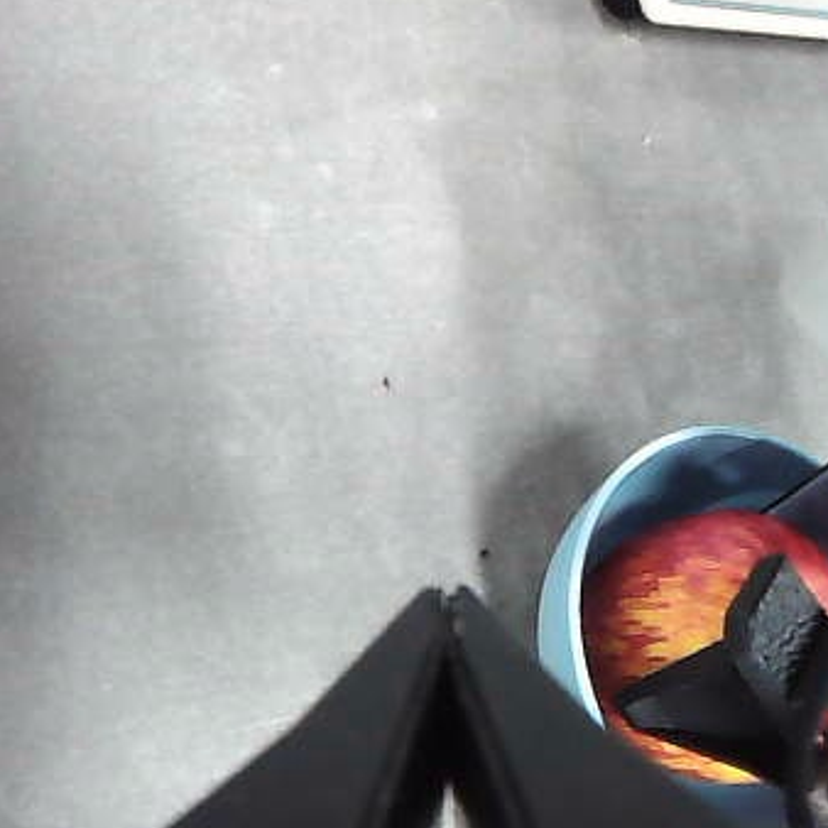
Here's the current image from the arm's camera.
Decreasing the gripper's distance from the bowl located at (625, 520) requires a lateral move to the right.
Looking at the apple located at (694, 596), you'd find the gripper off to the left in this shot.
